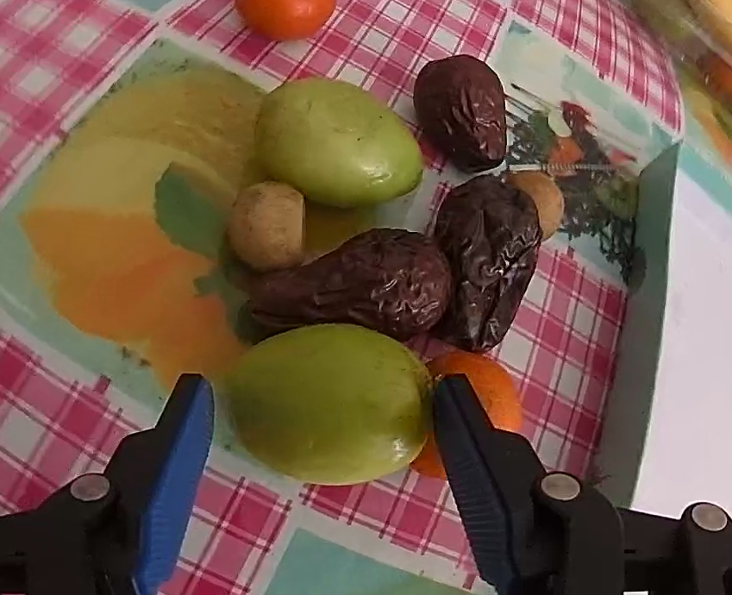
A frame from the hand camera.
Query: Depth reading at the point at x=111, y=539?
[a] 10.6 centimetres
[b] 6.7 centimetres
Result: b
Query: Depth reading at the point at x=516, y=25?
[a] 108.2 centimetres
[b] 23.6 centimetres
[c] 11.0 centimetres
[d] 50.6 centimetres
Result: b
Query: Depth reading at the point at x=666, y=308?
[a] 29.0 centimetres
[b] 16.5 centimetres
[c] 50.8 centimetres
[d] 9.4 centimetres
Result: b
Query: Depth reading at the point at x=1, y=282?
[a] 17.9 centimetres
[b] 25.8 centimetres
[c] 12.4 centimetres
Result: c
Query: Depth reading at the point at x=715, y=90?
[a] 19.3 centimetres
[b] 30.7 centimetres
Result: b
Query: Depth reading at the point at x=359, y=390?
[a] 1.1 centimetres
[b] 5.2 centimetres
[c] 11.1 centimetres
[d] 2.4 centimetres
Result: c
Query: So how far away from us is the point at x=659, y=510 in this picture?
[a] 33.8 centimetres
[b] 65.9 centimetres
[c] 17.3 centimetres
Result: c
Query: Checking: how far is the point at x=1, y=282 from the point at x=359, y=390?
[a] 22.9 centimetres
[b] 10.5 centimetres
[c] 15.5 centimetres
[d] 33.8 centimetres
Result: b
